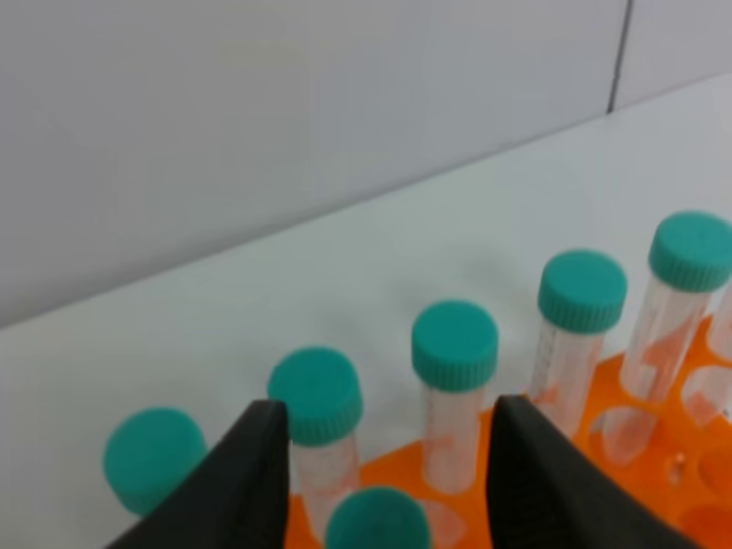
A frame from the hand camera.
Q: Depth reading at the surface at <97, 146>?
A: About 31.8 centimeters.
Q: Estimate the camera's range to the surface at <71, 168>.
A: About 32.0 centimeters.
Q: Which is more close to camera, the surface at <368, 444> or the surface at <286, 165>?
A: The surface at <368, 444>.
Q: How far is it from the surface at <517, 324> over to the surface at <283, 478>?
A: About 24.5 centimeters.
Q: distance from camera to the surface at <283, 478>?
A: About 9.8 centimeters.
